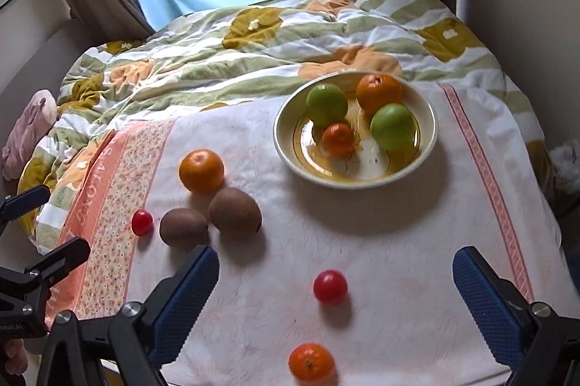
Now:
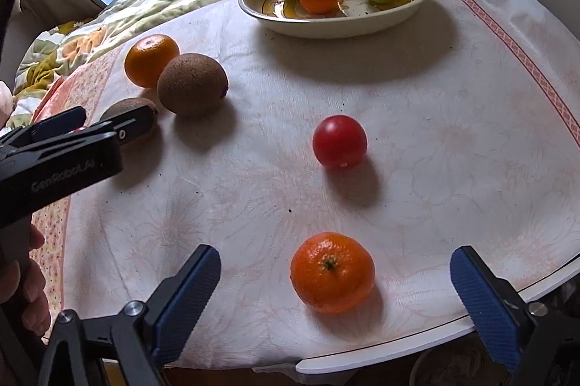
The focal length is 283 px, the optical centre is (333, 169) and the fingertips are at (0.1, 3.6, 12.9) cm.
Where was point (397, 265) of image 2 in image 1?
[352, 363]
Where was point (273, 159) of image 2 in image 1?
[288, 284]
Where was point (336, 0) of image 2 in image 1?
[352, 143]
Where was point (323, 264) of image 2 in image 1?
[305, 363]
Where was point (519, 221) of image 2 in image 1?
[440, 352]
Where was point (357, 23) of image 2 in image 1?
[362, 187]
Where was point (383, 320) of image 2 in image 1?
out of view
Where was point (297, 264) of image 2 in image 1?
[292, 357]
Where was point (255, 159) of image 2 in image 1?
[276, 281]
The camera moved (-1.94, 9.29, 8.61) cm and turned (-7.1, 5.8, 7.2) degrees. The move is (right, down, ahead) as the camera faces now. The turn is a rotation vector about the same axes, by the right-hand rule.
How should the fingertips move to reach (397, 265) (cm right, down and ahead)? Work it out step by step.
In image 1: (352, 363)
Lens distortion: too large to triangulate
Estimated depth ≈ 13.8 cm
Right of the camera ≈ 3.3 cm
Down from the camera ≈ 5.0 cm
From the fingertips = (right, down, depth) - fingertips = (3.3, 5.0, 13.8) - (0.1, 3.6, 12.9) = (3.2, 1.4, 0.9) cm
If I closed now, would that point be between the fingertips? maybe
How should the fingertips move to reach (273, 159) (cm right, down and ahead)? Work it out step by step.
In image 1: (288, 284)
Lens distortion: too large to triangulate
Estimated depth ≈ 17.6 cm
Right of the camera = (x - centre x) * depth / focal length = (273 - 333) * 17.6 / 283 = -3.7 cm
Down from the camera = (y - centre y) * depth / focal length = (159 - 169) * 17.6 / 283 = -0.6 cm
From the fingertips = (right, down, depth) - fingertips = (-3.7, -0.6, 17.6) - (0.1, 3.6, 12.9) = (-3.8, -4.2, 4.7) cm
If I closed now, would that point be between the fingertips? no
